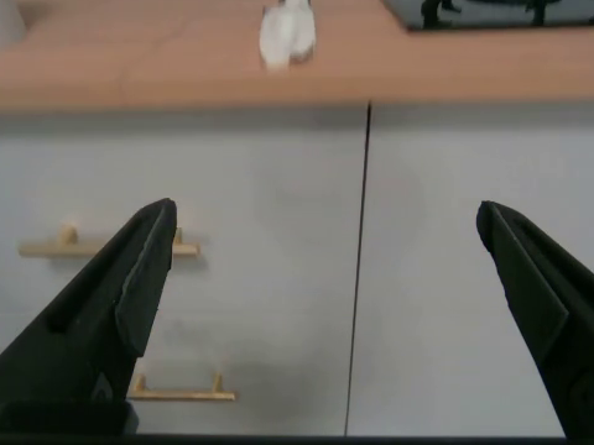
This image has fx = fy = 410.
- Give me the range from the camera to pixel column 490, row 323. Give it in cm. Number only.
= 46.5
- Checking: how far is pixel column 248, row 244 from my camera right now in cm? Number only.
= 38.0
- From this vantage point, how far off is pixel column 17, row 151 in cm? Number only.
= 30.4
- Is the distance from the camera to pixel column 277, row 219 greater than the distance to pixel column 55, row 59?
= Yes.
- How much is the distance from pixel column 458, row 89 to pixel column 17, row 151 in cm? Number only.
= 31.8
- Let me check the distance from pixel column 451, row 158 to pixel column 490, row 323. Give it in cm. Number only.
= 24.5
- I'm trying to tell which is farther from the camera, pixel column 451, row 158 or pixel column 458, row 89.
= pixel column 451, row 158
